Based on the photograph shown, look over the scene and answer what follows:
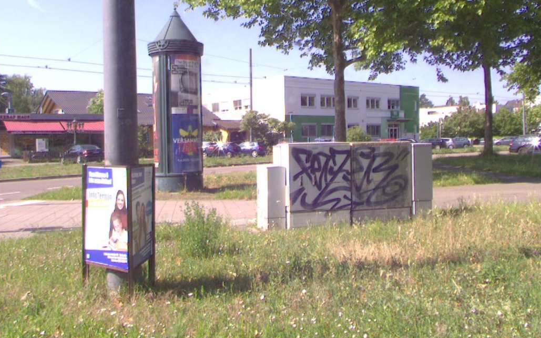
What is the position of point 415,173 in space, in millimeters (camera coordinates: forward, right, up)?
(9259, 2558, -68)

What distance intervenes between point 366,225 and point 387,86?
245ft

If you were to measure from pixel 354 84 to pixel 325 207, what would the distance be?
68.0 m

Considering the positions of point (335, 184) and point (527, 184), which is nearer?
point (335, 184)

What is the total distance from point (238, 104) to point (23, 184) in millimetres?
56725

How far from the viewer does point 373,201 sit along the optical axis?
9.05 metres

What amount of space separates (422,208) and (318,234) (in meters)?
2.77

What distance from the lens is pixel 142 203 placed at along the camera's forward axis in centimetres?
475

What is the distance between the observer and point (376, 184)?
9.05m

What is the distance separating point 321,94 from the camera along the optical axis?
70.4 metres

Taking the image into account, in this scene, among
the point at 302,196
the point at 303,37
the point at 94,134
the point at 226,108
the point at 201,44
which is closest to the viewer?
the point at 302,196

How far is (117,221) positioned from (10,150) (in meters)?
47.3

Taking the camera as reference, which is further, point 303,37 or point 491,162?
point 491,162

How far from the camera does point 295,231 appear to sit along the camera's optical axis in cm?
858

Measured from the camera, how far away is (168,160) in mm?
15262

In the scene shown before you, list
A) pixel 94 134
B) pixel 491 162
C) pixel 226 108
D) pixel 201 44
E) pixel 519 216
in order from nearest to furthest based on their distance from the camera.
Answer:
1. pixel 519 216
2. pixel 201 44
3. pixel 491 162
4. pixel 94 134
5. pixel 226 108

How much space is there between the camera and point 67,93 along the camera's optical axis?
192 feet

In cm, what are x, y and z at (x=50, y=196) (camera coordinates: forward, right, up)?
(1457, -631, -75)

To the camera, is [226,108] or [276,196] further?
[226,108]

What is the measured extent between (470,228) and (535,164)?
1773cm

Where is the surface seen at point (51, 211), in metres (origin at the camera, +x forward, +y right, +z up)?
(11.70, -5.04, -0.93)

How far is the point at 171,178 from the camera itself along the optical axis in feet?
50.1

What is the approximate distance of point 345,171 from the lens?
29.0 feet
